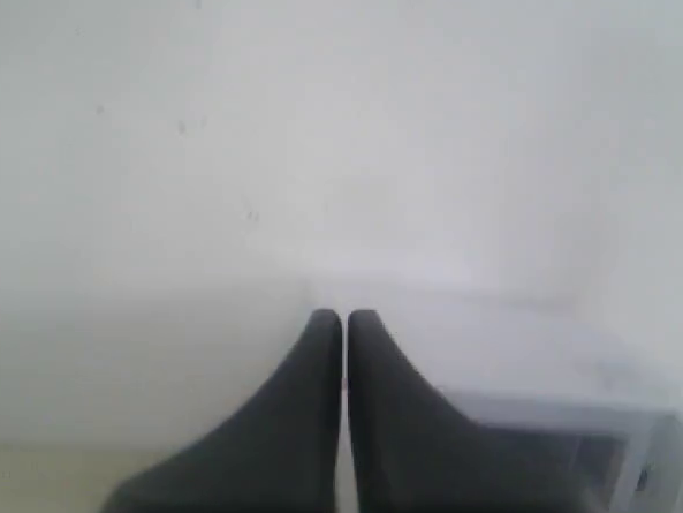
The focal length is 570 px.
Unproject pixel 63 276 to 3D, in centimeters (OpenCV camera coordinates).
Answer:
(-34.1, 2.3, 71.1)

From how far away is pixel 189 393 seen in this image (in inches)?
30.44

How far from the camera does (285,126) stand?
72.0 centimetres

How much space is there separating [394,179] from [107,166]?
0.363 meters

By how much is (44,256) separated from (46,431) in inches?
8.98

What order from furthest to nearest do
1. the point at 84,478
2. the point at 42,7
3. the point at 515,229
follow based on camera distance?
the point at 515,229 > the point at 84,478 > the point at 42,7

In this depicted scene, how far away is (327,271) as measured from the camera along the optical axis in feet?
2.544

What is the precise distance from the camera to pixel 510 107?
76.6 cm

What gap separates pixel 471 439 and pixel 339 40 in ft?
2.308

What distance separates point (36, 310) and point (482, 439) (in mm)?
756

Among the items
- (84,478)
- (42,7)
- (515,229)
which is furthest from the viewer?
(515,229)

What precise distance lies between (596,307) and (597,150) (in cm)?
23.8

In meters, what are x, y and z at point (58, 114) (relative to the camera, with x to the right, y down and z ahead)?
(-0.334, -0.168, 0.671)

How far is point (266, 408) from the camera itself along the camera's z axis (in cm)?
8.2

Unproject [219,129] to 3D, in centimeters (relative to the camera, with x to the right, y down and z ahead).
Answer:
(-15.3, -15.9, 70.7)

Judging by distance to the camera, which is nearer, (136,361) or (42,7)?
(42,7)

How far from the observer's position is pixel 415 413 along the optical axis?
3.12 inches

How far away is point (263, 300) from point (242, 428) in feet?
2.279

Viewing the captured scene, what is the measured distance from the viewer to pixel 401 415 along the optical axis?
74mm

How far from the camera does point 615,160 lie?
81.4 cm

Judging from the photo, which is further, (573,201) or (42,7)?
(573,201)

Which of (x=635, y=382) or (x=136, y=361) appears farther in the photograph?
(x=136, y=361)

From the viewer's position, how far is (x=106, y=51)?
663 millimetres
